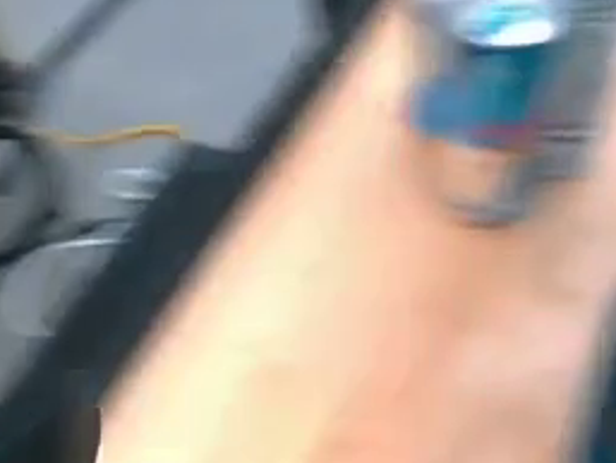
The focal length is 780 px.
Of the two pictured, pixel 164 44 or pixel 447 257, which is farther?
pixel 164 44

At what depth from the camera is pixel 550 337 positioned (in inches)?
16.44

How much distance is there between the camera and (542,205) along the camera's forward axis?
47.4 centimetres

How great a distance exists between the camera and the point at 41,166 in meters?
1.552

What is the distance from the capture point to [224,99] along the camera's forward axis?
180.4cm

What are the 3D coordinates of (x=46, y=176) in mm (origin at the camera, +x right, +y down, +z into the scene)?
(-524, -109, 1558)

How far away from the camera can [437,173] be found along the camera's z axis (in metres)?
0.498

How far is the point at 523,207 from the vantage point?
1.527ft

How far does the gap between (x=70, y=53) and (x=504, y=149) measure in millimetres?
1754

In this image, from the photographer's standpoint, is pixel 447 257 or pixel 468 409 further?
pixel 447 257

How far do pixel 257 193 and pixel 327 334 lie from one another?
4.55 inches

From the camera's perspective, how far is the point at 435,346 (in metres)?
0.420

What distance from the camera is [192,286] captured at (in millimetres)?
458

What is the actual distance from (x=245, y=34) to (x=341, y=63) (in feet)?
4.715

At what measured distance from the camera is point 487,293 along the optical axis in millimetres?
439

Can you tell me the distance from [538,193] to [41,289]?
4.067 feet

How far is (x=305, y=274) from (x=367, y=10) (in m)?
0.240

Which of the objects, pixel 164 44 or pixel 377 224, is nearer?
pixel 377 224

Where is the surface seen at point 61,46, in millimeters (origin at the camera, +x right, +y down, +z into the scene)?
(-628, -467, 1989)

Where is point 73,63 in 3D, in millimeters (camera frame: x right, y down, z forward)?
(-584, -415, 1943)

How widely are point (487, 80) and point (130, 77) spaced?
5.307ft

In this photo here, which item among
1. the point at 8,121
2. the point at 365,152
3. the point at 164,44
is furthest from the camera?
the point at 164,44

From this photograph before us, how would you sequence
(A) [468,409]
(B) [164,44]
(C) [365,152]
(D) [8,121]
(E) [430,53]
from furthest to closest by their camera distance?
(B) [164,44] → (D) [8,121] → (C) [365,152] → (E) [430,53] → (A) [468,409]
